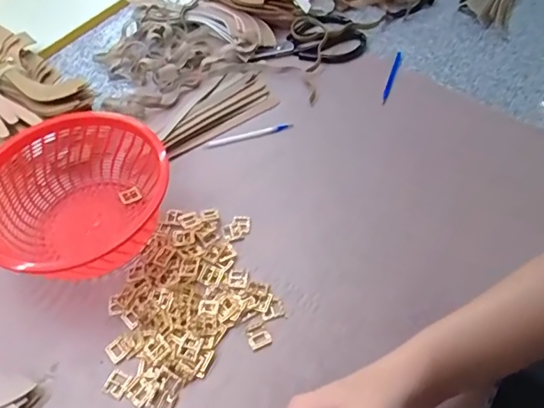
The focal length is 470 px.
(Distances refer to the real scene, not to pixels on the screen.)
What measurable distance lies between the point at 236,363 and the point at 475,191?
0.321 metres

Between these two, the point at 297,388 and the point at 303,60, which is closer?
the point at 297,388

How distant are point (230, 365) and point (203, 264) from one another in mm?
102

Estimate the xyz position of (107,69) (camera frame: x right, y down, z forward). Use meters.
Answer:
(-0.227, -0.185, 0.642)

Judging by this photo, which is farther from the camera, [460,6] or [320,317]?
[460,6]

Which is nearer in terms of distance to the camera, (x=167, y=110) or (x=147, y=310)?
(x=147, y=310)

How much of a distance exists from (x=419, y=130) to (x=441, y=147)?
0.113 ft

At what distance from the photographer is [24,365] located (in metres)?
0.415

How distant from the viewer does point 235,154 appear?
1.826 feet

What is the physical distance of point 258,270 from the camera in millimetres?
459

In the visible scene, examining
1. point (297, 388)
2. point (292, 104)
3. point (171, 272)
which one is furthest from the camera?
point (292, 104)

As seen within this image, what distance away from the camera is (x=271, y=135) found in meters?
0.566

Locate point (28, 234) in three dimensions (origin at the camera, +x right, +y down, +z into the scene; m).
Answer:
(-0.254, 0.032, 0.485)

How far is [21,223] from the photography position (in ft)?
1.591

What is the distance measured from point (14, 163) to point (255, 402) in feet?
1.119

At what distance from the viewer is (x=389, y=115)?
1.909 ft

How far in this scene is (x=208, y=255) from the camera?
46.8cm

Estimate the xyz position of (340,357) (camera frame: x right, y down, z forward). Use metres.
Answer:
(0.061, 0.136, 0.411)

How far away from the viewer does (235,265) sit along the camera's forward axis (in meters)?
0.463

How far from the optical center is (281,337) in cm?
42.1

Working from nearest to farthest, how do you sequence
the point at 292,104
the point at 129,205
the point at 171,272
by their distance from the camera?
the point at 171,272 → the point at 129,205 → the point at 292,104

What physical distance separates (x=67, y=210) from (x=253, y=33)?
34.0cm

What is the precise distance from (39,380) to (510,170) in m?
0.534
